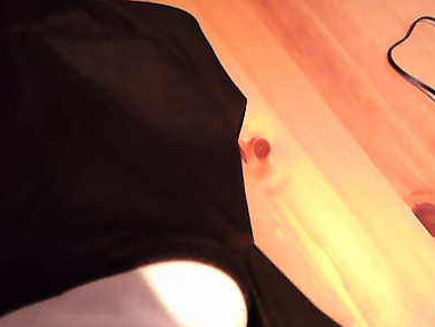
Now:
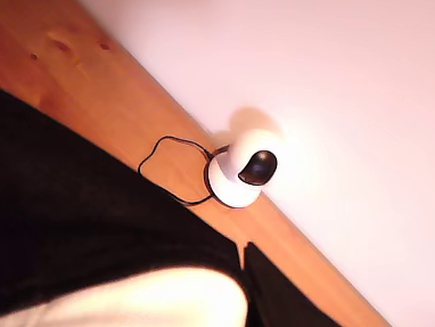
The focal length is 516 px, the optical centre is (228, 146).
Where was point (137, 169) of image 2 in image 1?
[386, 54]
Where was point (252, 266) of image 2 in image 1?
on the gripper
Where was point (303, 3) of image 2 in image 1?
out of view
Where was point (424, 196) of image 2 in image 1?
out of view
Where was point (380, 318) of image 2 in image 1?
out of view
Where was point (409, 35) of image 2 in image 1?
out of view
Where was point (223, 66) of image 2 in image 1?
out of view
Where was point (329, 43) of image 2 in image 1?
out of view
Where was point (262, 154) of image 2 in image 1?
out of view
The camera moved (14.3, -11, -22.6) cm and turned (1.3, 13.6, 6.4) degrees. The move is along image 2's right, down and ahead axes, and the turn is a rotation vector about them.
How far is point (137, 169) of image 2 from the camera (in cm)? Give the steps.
Same point in image 1: (386, 54)
Lens distortion: small
Corrected for the turn = (386, 54) rotated by (-1.3, -13.6, -6.4) degrees = (249, 60)
Shift in x = 249 - 137 = 112 px
Pixels from centre = 249 - 228 = 21 px
Depth = (focal length * move right - pixels from centre * move ahead) / shift = (516 * 14.3 - 21 * (-22.6)) / 112 = (7378.8 - (-474.6)) / 112 = 7853.4 / 112 = 70.1 cm
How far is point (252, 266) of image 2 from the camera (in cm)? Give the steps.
Same point in image 1: it moves with the camera, so can't triangulate
Depth by eye ≈ 11.4 cm
